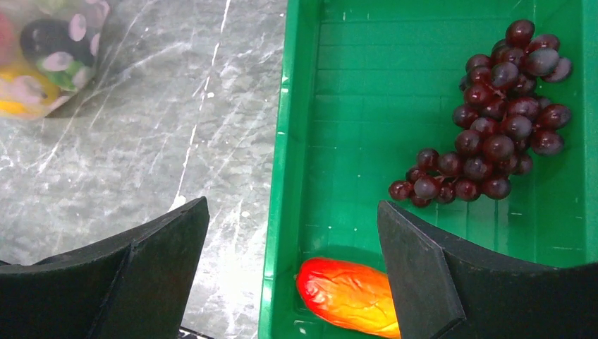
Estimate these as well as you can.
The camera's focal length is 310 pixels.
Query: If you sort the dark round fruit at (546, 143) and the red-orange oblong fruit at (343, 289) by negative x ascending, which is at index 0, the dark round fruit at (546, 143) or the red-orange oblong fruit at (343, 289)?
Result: The dark round fruit.
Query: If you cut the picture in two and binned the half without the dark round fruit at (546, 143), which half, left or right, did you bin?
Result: Left.
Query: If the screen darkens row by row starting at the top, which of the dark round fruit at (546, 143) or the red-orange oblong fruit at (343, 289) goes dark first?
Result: The dark round fruit.
